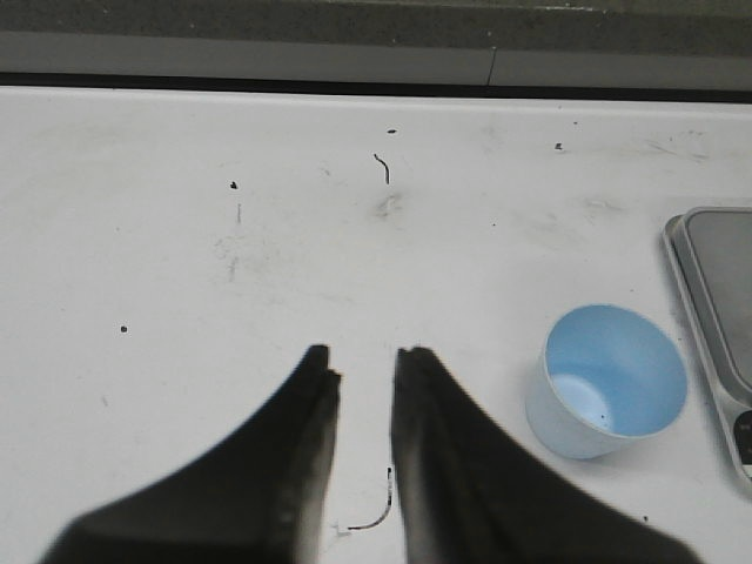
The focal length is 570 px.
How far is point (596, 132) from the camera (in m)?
0.517
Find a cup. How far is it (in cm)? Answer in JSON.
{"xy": [606, 388], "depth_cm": 37.9}
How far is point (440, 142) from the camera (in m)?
0.506
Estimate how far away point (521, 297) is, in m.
0.423
